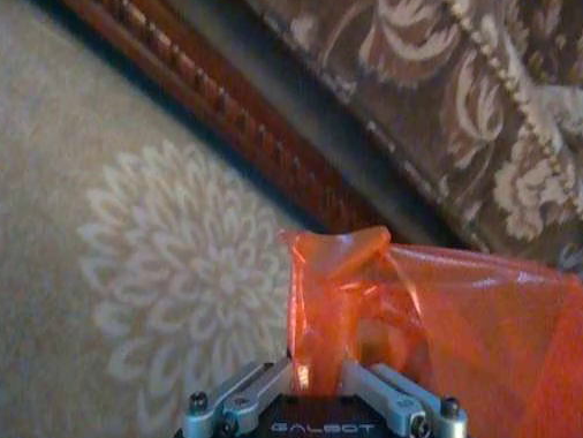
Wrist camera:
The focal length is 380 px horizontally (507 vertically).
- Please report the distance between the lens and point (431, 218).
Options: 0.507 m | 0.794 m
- 0.794 m
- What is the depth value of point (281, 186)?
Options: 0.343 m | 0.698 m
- 0.698 m
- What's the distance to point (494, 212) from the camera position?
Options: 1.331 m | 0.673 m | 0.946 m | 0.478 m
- 0.673 m
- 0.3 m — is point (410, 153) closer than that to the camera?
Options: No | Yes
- No
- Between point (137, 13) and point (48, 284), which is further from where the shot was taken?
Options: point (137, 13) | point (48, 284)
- point (137, 13)
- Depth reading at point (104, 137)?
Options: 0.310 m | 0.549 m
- 0.549 m
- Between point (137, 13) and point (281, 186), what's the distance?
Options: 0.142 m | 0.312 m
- 0.312 m
